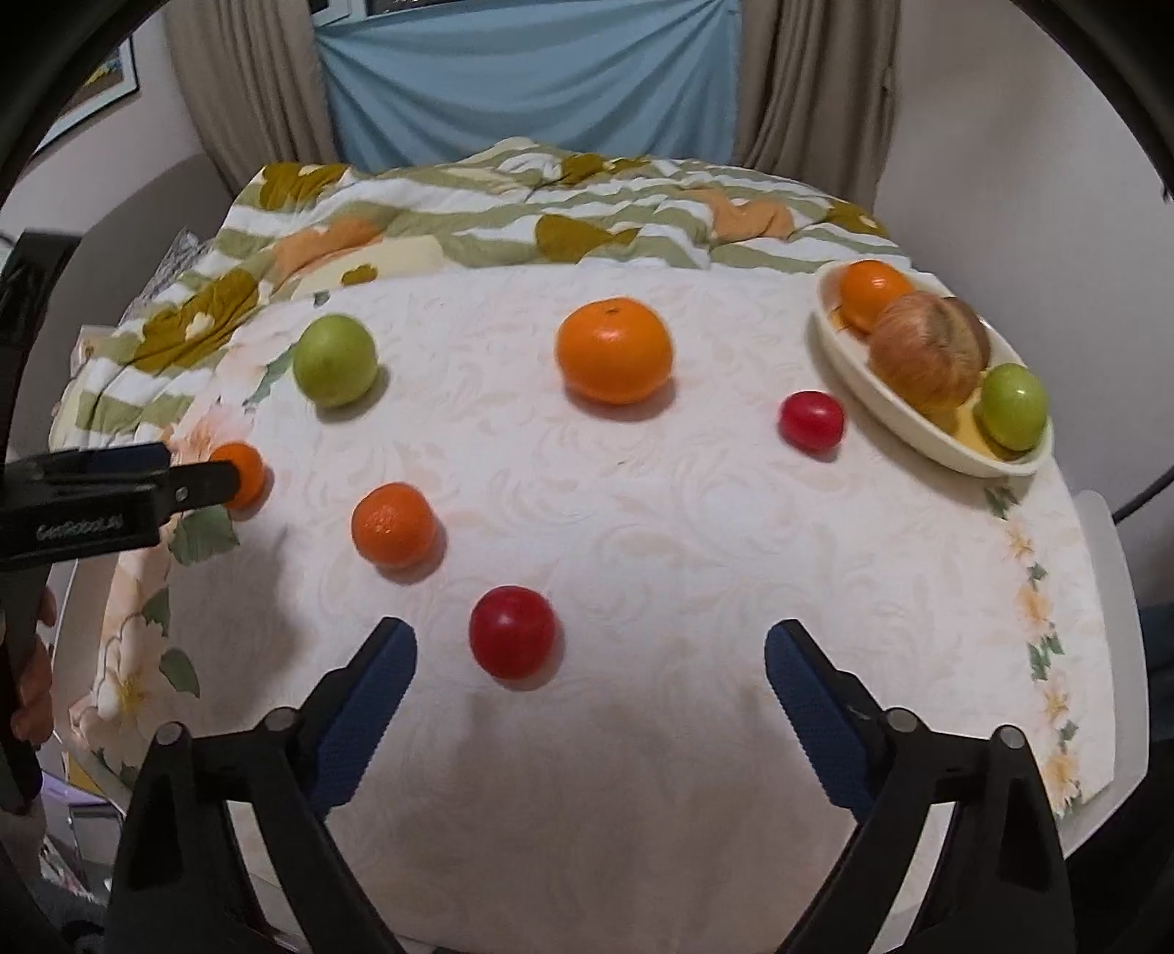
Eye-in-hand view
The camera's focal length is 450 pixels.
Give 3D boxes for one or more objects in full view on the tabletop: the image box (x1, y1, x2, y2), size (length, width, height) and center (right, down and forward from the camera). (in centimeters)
- large orange fruit: [351, 483, 437, 569]; [3.4, 2.9, 2.9]; [-7.7, 2.3, 17.3] cm
- red tomato: [779, 391, 845, 454]; [3.0, 2.5, 2.4]; [11.0, -2.6, 20.4] cm

